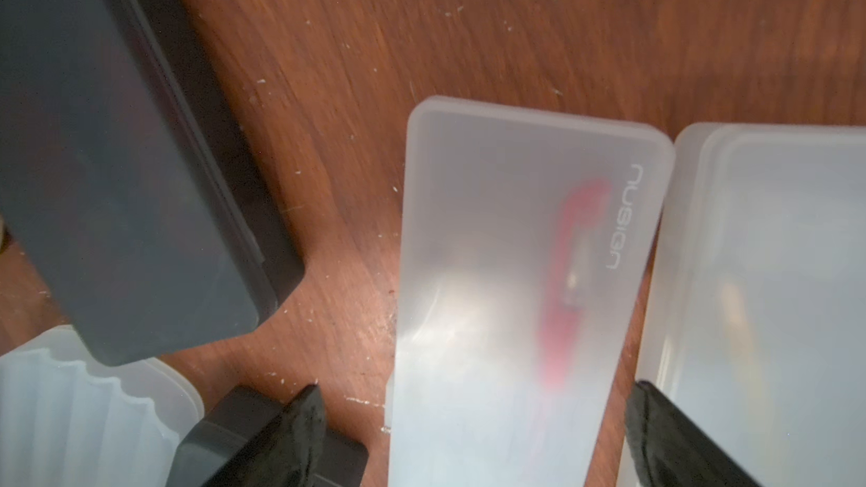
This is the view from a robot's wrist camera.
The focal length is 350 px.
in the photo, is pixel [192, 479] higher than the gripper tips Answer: No.
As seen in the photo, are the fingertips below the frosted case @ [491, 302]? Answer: Yes.
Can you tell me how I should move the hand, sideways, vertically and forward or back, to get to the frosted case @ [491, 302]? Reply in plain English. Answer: The frosted case @ [491, 302] is 0 centimeters right, 1 centimeter up and 3 centimeters forward.
